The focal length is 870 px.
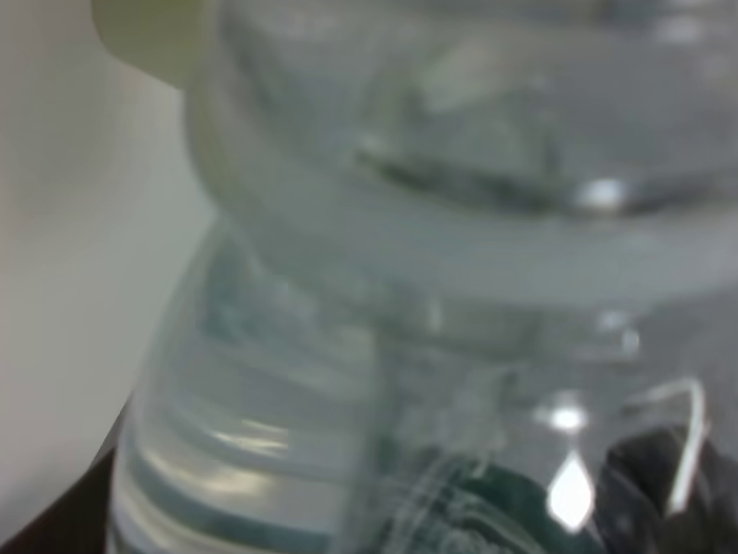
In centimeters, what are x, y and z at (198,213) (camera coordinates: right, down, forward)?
(-7.5, -2.8, 38.3)

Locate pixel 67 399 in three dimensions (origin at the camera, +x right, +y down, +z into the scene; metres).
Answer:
(-0.114, 0.046, 0.334)

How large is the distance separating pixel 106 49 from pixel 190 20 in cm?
3.2

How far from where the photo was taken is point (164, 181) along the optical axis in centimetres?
34.1

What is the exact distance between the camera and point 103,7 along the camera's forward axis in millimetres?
256

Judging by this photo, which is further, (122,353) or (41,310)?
(122,353)

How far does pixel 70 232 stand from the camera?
29.2 cm

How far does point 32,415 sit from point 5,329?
4.9 centimetres

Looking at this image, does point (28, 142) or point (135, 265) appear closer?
point (28, 142)

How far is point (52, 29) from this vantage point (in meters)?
0.245

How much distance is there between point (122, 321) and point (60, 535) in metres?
0.257

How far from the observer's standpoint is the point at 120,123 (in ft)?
0.975

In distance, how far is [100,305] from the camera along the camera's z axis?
1.086 feet

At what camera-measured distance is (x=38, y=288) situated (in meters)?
0.286

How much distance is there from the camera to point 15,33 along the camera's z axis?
0.760ft

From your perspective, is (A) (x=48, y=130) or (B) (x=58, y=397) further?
(B) (x=58, y=397)

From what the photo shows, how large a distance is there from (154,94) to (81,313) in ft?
0.273
